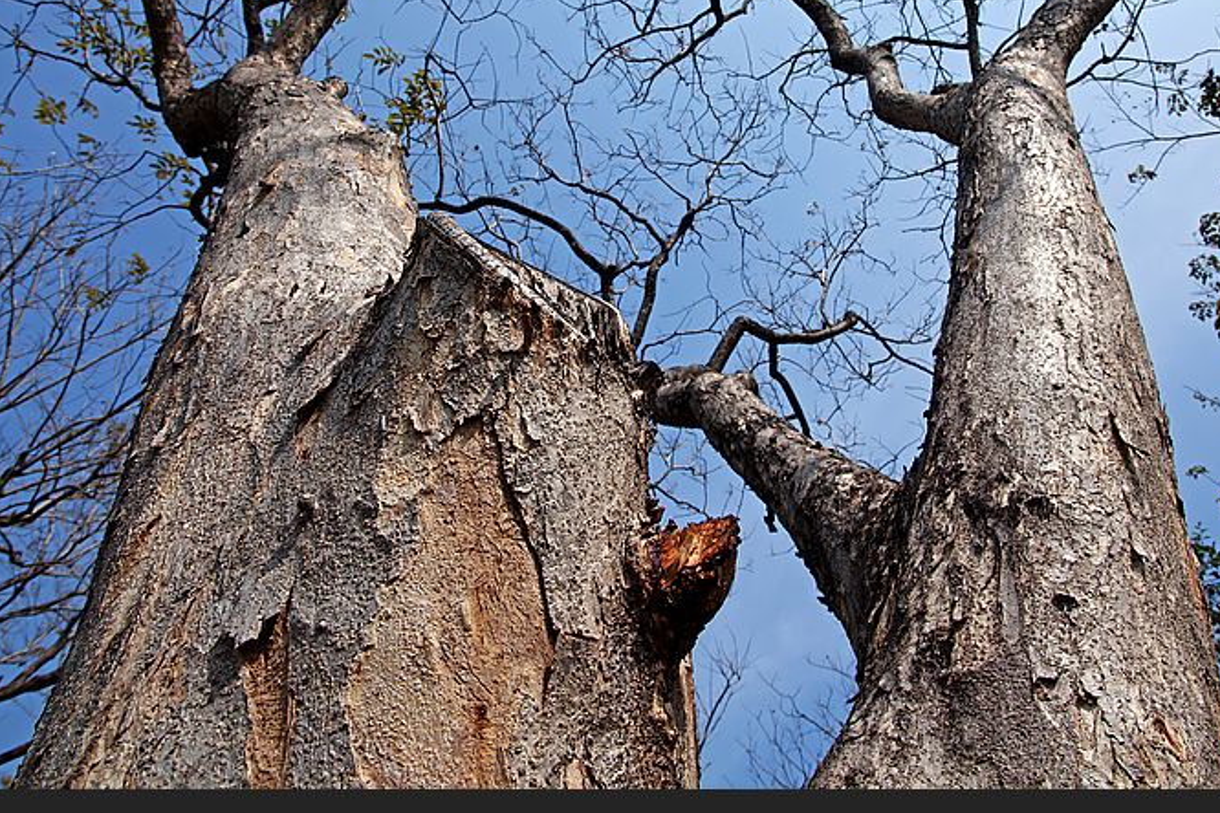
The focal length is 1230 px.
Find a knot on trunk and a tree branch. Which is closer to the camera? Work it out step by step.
Knot on trunk: pixel (684, 581), depth ≈ 167.4 cm
Tree branch: pixel (790, 480), depth ≈ 294.9 cm
Compare the depths: 167.4 < 294.9
Closer: knot on trunk
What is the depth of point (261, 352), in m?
2.064
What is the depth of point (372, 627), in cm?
155.5
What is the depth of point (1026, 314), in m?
2.179
